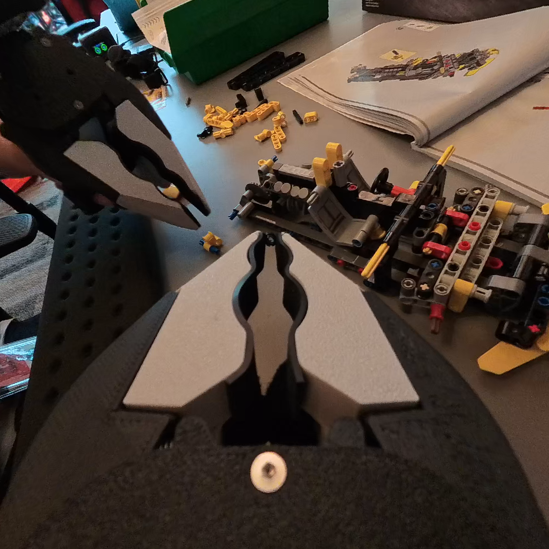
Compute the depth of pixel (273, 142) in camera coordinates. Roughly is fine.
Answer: Around 13 inches.
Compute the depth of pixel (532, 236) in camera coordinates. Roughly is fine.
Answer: Around 6 inches.
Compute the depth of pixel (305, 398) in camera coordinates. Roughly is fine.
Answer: Around 3 inches.
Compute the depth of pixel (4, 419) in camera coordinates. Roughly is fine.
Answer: Around 11 inches.
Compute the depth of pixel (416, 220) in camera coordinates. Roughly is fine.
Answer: Around 7 inches.
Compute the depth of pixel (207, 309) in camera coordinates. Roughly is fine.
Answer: Around 4 inches.
